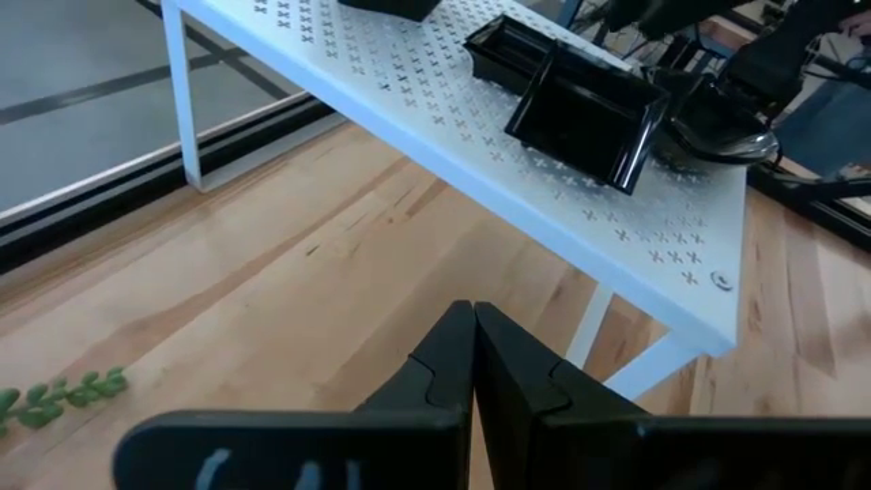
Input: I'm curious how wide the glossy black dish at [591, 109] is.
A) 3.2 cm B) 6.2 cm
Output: B) 6.2 cm
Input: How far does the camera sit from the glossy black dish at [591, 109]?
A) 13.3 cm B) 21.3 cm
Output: B) 21.3 cm
